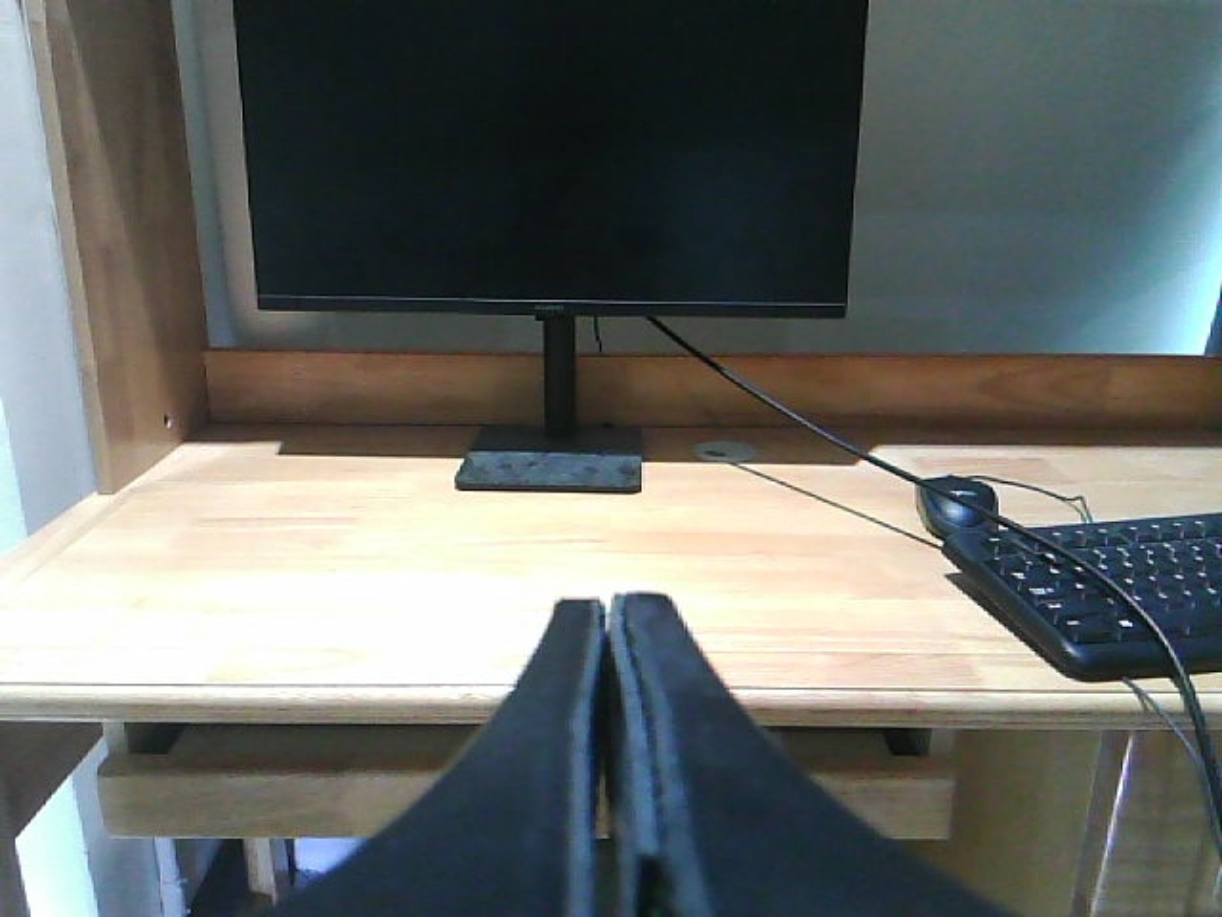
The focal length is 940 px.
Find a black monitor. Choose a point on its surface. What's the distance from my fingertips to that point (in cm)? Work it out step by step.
Where the fingertips would meet: at (617, 661), depth ~ 12.0 cm
Black monitor: at (550, 155), depth ~ 85.3 cm
Ahead = object depth - fingertip depth = 85.3 - 12.0 = 73.3 cm
Right of the fingertips ~ -6.0 cm
Down from the fingertips ~ -27.5 cm
Straight-line distance = sqrt(ahead**2 + right**2 + down**2) = sqrt(73.3**2 + (-6.0)**2 + (-27.5)**2) = 78.5 cm
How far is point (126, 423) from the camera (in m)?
0.859
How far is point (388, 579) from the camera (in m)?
0.692
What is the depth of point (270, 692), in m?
0.553
